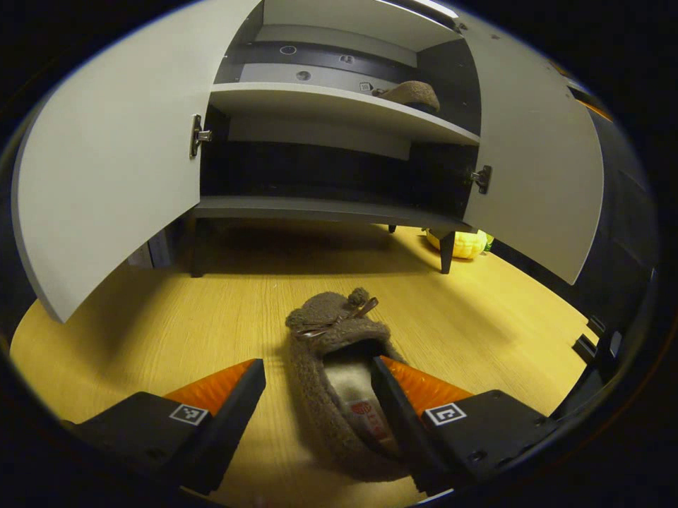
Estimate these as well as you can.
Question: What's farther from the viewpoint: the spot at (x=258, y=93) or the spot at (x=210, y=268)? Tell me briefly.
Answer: the spot at (x=210, y=268)

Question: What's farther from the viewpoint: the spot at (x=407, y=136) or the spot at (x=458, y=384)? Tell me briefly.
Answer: the spot at (x=407, y=136)

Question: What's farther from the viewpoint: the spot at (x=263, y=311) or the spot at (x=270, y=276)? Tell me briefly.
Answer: the spot at (x=270, y=276)

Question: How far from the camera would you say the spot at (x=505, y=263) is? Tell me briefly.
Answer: The camera is 22.9 in from the spot at (x=505, y=263).

